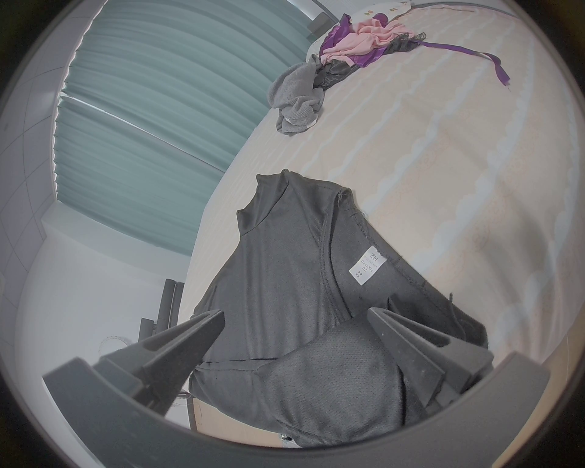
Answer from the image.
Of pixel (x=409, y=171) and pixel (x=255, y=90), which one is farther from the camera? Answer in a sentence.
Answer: Given pixel (x=255, y=90) and pixel (x=409, y=171), the farther one from the lens is pixel (x=255, y=90).
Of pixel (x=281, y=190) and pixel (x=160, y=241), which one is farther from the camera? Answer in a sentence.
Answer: Given pixel (x=160, y=241) and pixel (x=281, y=190), the farther one from the lens is pixel (x=160, y=241).
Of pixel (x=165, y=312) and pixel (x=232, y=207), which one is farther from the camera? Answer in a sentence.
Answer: Given pixel (x=232, y=207) and pixel (x=165, y=312), the farther one from the lens is pixel (x=165, y=312).
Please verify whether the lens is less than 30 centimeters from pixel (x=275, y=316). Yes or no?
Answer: yes
